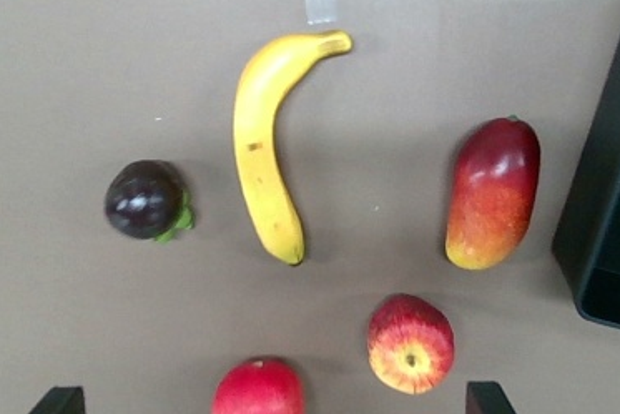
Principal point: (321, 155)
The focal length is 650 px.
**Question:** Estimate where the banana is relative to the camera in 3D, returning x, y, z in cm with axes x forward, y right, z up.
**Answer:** (47.8, -3.5, 6.1)

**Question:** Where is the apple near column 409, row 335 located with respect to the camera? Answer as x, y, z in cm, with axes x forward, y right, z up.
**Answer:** (48.6, 6.7, -13.6)

